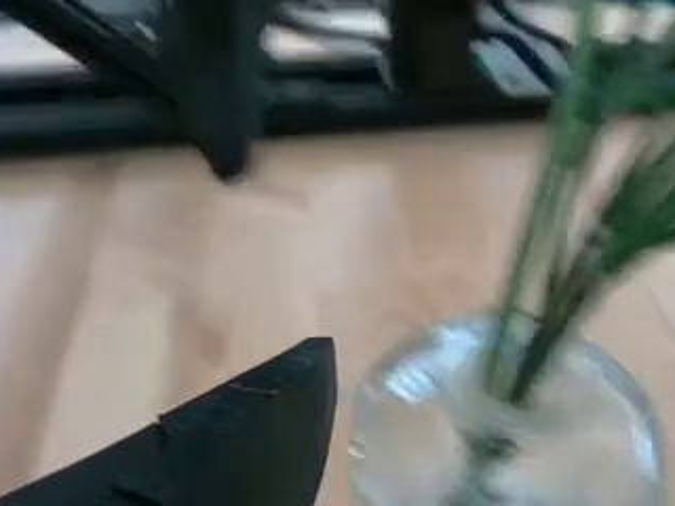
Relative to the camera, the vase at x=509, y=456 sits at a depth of 14 cm.
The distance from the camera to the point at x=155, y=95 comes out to 38 cm.
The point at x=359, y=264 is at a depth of 31 cm.
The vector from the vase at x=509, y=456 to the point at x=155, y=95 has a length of 31 cm.
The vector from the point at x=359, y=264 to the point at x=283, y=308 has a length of 4 cm.
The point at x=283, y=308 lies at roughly 29 cm from the camera.
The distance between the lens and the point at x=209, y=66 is 20 cm.
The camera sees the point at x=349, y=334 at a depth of 27 cm.
